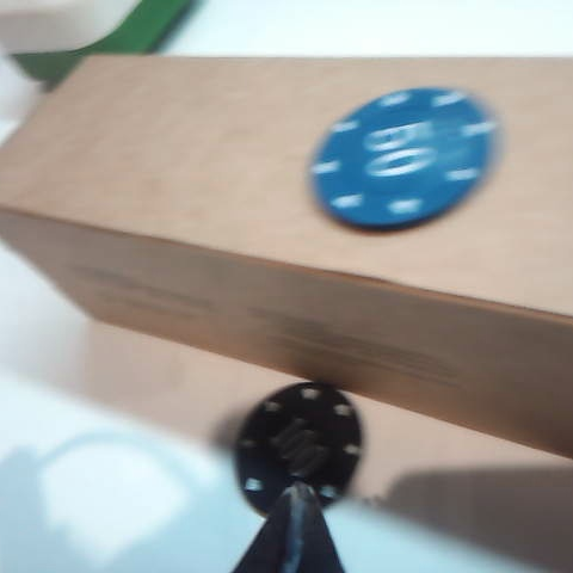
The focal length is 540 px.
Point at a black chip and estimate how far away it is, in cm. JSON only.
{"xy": [297, 445], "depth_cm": 15.9}
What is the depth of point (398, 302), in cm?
10.5
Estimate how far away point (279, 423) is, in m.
0.16
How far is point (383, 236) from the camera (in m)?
0.11
